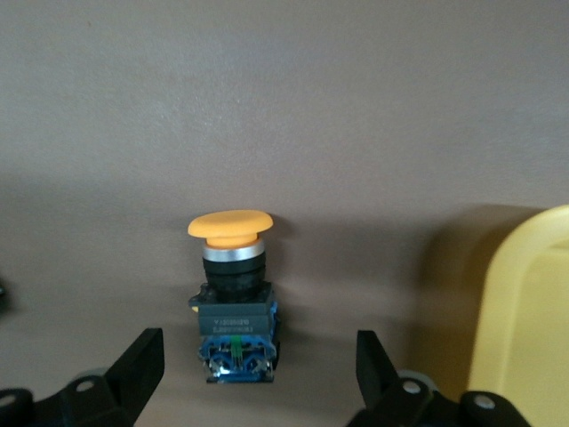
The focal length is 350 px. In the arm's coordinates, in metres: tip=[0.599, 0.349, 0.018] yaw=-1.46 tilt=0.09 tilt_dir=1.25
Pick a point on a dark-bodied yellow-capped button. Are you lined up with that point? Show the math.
Dark-bodied yellow-capped button: at (233, 294)
Going straight down, the gripper lands at: (264, 340)
Error right in the picture ≈ -0.012 m
Error up in the picture ≈ 0.025 m
Picture right, in the arm's axes = (cos(yaw), sin(yaw)) = (cos(-1.46), sin(-1.46)) = (0.111, -0.994)
Picture up, in the arm's axes = (-sin(yaw), cos(yaw)) = (0.994, 0.111)
Move = error right × picture right + error up × picture up = -0.012 × (0.111, -0.994) + 0.025 × (0.994, 0.111) = (0.024, 0.015) m
Goal = tip + move = (0.599, 0.349) + (0.024, 0.015) = (0.623, 0.364) m
Length of the move = √(0.024² + 0.015²) = 0.028 m
Lined up (within 0.02 m)? 0.028 ≥ 0.02, so no
